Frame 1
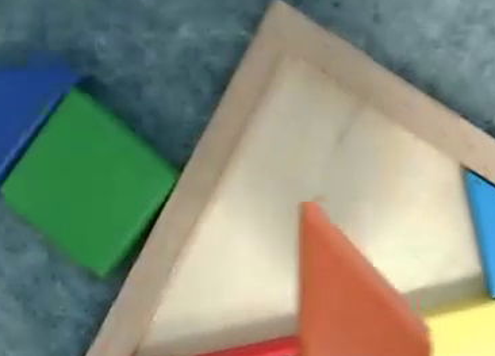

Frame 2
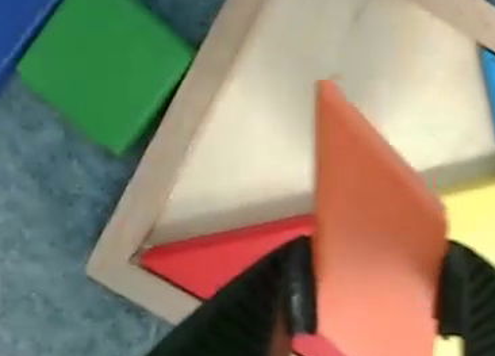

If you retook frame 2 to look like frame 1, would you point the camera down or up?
up
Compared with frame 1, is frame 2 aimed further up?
no
